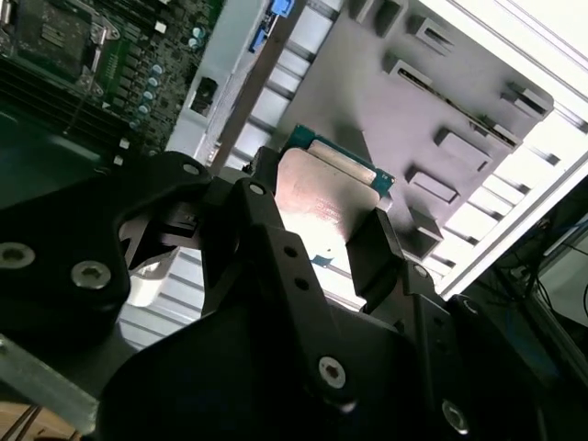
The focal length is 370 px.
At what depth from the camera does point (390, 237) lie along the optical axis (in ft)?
0.45

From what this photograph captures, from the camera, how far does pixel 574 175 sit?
38.2 cm

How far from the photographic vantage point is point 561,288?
4.413 feet

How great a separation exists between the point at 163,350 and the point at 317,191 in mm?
94

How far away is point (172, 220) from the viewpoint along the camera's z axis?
0.10 m

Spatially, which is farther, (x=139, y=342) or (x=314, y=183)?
(x=139, y=342)

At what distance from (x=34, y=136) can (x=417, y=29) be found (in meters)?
0.36

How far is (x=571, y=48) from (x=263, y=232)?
37.6 centimetres

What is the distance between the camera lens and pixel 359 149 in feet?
1.05

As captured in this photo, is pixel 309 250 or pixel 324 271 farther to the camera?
pixel 324 271

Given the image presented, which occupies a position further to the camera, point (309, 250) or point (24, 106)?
point (24, 106)

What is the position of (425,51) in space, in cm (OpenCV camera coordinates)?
(11.8, -14.8, 32.2)

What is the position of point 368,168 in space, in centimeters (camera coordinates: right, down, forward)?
(3.0, -1.9, 14.3)

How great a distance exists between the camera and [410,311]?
0.10 m

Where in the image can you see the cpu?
(330, 193)

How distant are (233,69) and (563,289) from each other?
1606 millimetres

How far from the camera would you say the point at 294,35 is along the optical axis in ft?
1.07

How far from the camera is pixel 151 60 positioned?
0.32m
